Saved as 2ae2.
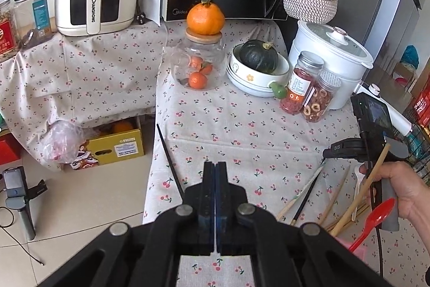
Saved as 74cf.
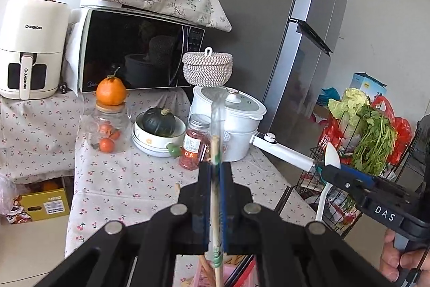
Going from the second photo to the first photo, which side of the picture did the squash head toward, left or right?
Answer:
right
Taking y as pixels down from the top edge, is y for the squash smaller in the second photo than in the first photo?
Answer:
no
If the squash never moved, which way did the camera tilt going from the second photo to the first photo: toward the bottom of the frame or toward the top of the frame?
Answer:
toward the bottom of the frame
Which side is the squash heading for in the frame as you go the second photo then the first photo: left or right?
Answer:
right
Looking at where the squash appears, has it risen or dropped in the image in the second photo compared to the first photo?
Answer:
dropped
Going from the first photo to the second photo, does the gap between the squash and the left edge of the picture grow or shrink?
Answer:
shrink
